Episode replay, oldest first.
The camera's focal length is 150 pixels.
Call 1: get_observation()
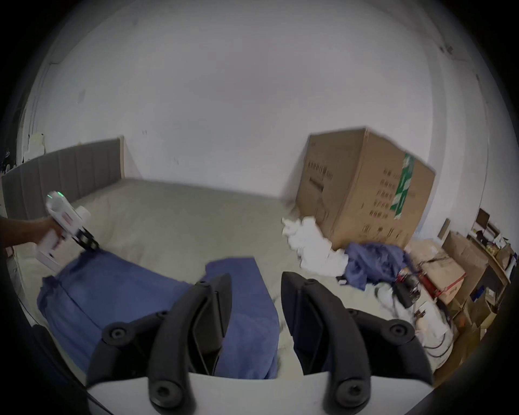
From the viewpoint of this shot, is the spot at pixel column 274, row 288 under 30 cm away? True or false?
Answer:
false
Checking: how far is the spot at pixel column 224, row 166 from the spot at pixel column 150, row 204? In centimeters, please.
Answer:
55.0 cm
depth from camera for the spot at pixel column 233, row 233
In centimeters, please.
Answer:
58.8 cm
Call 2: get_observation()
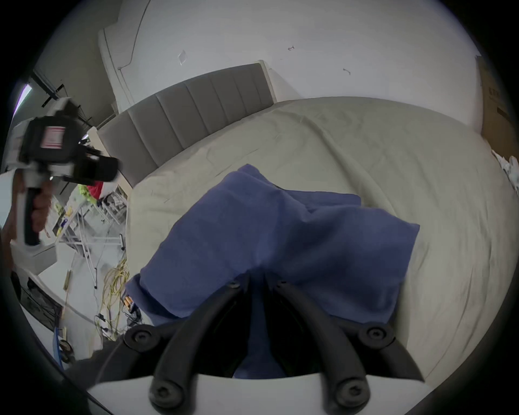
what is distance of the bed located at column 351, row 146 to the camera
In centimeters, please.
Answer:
23.4 cm
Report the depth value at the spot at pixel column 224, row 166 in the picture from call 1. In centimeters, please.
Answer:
102.8 cm
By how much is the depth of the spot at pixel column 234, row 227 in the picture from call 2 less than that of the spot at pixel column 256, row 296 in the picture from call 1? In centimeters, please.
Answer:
22.3 cm
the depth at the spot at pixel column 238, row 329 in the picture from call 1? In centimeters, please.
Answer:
25.4 cm
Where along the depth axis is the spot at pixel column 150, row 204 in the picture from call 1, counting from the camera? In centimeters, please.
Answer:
66.5 cm
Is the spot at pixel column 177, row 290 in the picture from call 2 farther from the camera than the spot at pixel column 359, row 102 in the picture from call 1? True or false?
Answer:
false
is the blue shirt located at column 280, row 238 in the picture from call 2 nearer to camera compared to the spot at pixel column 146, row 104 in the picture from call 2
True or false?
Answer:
true
